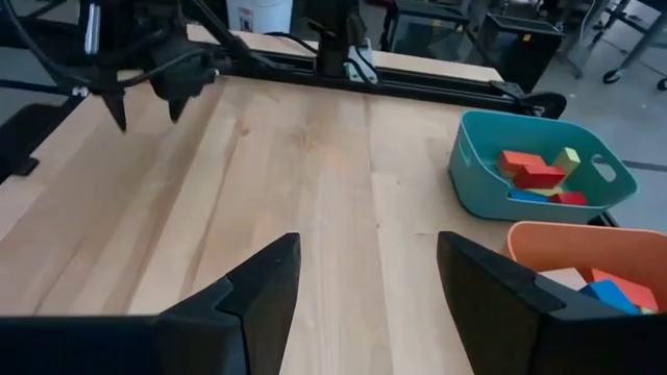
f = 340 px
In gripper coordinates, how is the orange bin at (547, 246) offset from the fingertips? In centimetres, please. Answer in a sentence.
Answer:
In the end effector's frame, the offset from the fingertips to the orange bin at (547, 246) is 20.8 centimeters right, 12.1 centimeters down and 20.8 centimeters forward.
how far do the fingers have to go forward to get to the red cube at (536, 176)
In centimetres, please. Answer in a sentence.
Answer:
Depth-wise, along the approach, the red cube at (536, 176) lies in front of the fingers by 32.8 centimeters.
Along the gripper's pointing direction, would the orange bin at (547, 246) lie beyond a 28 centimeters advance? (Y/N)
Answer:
N.
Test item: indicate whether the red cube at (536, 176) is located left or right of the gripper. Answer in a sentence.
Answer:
Measured against the claw, the red cube at (536, 176) lies right.
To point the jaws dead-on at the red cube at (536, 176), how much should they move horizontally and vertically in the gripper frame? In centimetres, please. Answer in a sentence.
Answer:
In the end effector's frame, pointing the fingers straight at the red cube at (536, 176) calls for a shift of 25.5 centimeters right and 8.5 centimeters down.
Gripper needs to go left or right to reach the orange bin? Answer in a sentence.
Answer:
The orange bin lies to the gripper's right.
